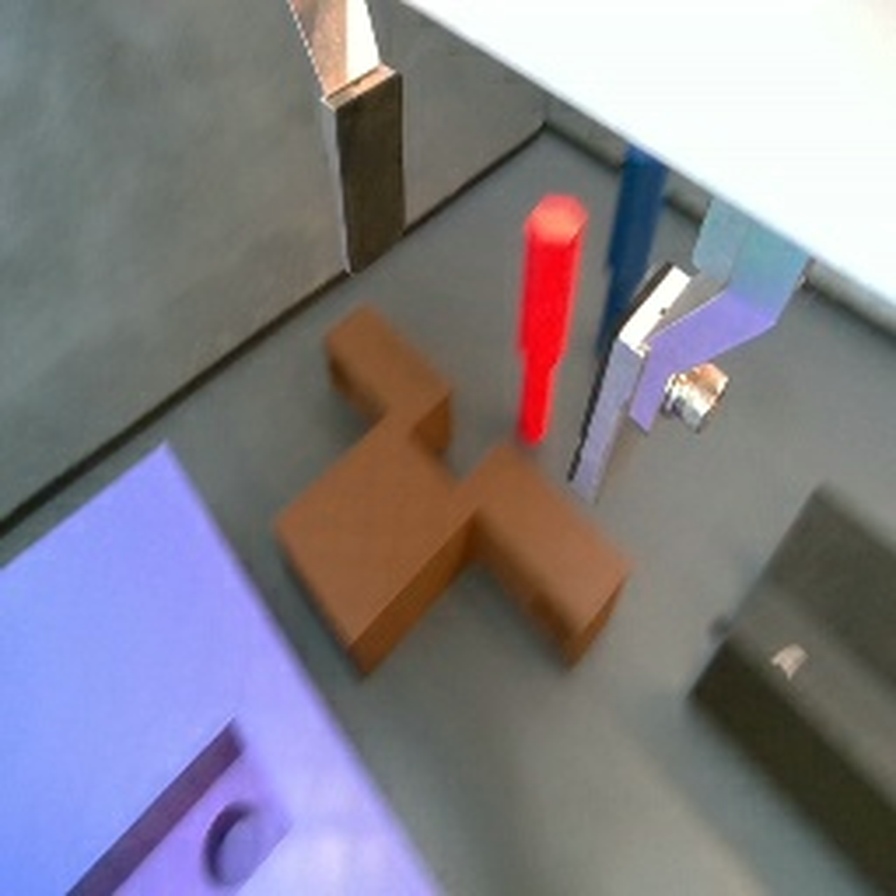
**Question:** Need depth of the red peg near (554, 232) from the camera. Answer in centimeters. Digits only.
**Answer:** 22.1

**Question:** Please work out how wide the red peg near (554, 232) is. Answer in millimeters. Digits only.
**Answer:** 22

